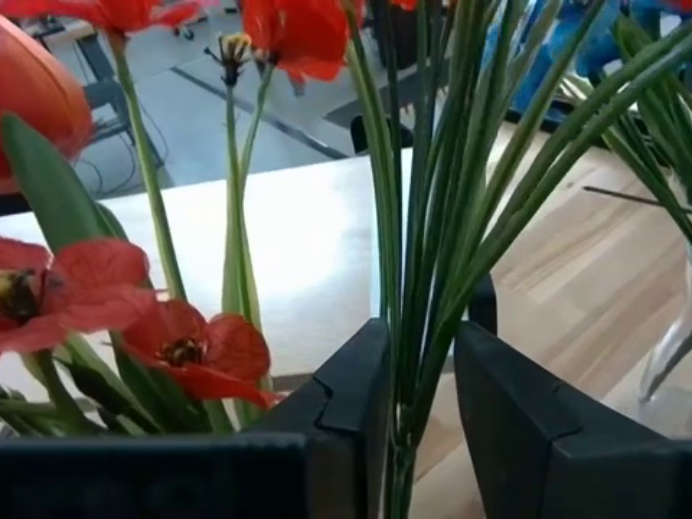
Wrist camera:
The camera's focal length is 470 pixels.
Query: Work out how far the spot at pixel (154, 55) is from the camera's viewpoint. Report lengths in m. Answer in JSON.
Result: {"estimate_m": 4.72}
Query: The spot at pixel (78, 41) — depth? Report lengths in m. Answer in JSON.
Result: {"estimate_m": 2.72}
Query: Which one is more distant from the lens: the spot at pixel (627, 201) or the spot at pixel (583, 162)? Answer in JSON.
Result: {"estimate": "spot at pixel (583, 162)"}
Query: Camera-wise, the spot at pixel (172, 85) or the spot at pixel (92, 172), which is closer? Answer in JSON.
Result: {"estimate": "spot at pixel (92, 172)"}
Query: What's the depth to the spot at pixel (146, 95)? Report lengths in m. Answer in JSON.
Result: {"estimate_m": 4.13}
